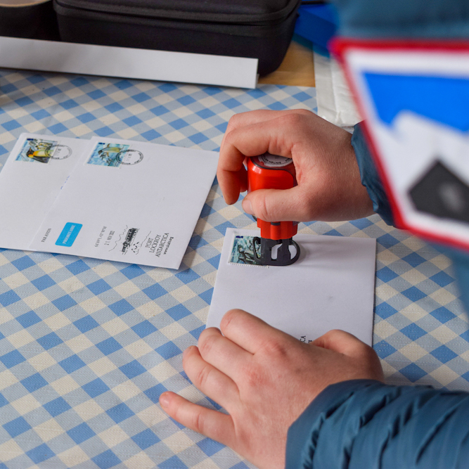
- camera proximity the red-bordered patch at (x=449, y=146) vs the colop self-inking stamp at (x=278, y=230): the red-bordered patch
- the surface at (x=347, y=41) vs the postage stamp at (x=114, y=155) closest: the surface at (x=347, y=41)
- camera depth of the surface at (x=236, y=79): 854 millimetres
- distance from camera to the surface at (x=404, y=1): 353 millimetres
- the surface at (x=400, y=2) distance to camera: 354 millimetres
